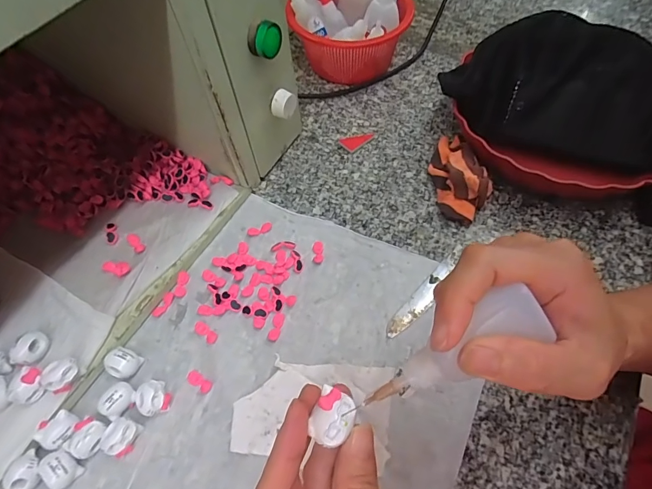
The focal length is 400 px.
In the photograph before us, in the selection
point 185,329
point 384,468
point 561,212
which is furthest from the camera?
point 561,212

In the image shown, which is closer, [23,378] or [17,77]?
[23,378]

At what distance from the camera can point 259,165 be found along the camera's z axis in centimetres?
42.8

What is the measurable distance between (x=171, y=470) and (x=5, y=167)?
12.83 inches

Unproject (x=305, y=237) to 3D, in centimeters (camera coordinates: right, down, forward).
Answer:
(-1.9, -0.7, 40.2)

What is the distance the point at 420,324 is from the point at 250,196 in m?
0.217

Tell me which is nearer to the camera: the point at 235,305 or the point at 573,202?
the point at 235,305

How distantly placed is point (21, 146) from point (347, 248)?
0.332 m

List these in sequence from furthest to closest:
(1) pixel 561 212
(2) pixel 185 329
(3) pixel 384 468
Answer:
(1) pixel 561 212 → (2) pixel 185 329 → (3) pixel 384 468

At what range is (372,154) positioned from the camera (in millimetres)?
457

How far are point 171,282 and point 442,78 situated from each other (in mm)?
343

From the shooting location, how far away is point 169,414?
32.3cm

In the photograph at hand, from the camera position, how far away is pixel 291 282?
0.379 metres

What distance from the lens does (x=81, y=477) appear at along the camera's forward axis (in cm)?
30.4

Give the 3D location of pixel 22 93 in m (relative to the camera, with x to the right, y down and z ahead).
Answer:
(-0.301, -0.150, 0.420)

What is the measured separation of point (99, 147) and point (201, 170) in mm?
111

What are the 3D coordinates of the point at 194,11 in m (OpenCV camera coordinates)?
(-0.087, -0.156, 0.276)

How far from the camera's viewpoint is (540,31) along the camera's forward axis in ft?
1.325

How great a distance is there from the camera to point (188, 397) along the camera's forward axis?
329 mm

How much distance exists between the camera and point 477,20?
58.1cm

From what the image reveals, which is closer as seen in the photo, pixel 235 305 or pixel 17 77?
pixel 235 305

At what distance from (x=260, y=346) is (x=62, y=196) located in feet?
0.827

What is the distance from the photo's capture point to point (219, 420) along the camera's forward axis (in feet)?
1.043
